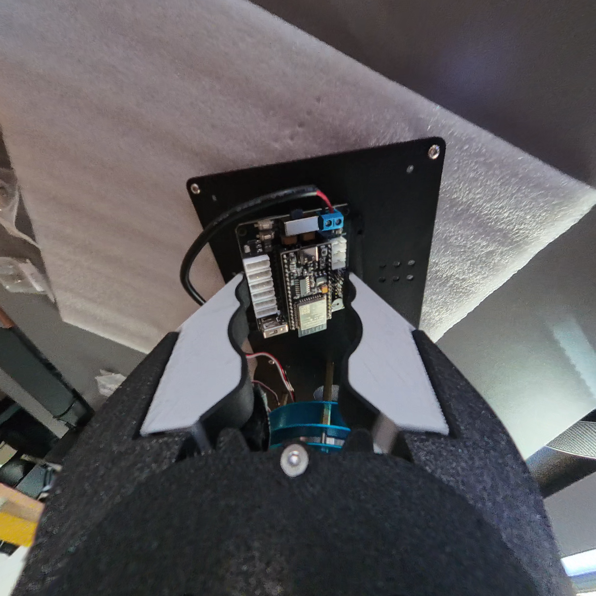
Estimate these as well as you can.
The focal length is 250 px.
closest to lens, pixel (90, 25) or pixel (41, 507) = pixel (90, 25)
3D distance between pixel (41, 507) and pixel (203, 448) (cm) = 170.2
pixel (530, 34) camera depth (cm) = 9.5
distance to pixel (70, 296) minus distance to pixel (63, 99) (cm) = 9.9
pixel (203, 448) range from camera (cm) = 6.6
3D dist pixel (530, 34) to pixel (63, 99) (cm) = 21.8
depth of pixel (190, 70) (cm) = 11.8
